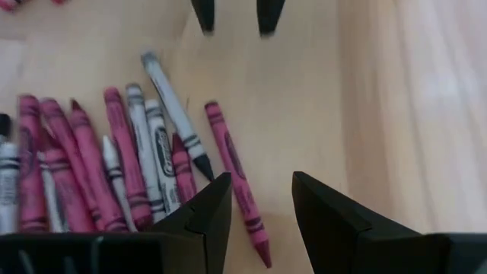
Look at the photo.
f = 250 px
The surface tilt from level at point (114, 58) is 0 deg.
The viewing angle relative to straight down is 22 deg.
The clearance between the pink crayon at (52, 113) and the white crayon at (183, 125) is 5cm.
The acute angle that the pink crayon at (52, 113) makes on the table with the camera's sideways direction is 54 deg.
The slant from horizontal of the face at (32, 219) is 4 deg.
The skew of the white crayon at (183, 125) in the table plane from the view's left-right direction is 61 deg.
